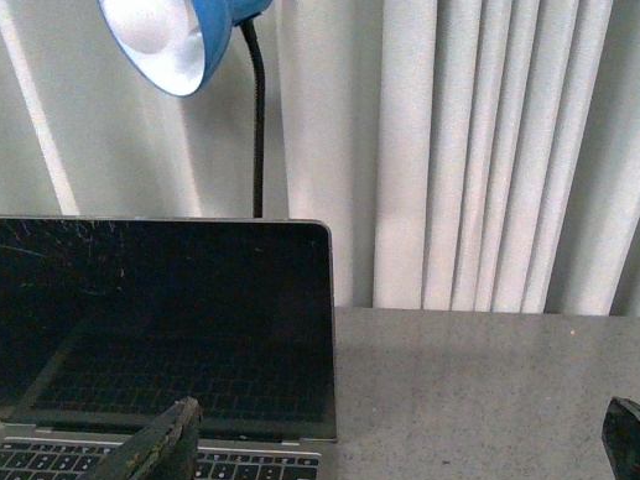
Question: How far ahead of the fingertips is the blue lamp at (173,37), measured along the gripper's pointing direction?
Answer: The blue lamp at (173,37) is 33.4 centimetres ahead.

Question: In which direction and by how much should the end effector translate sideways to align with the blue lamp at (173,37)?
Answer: Around 14.2 centimetres to the left.

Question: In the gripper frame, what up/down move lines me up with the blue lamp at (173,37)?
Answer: The gripper should go 5.9 centimetres up.

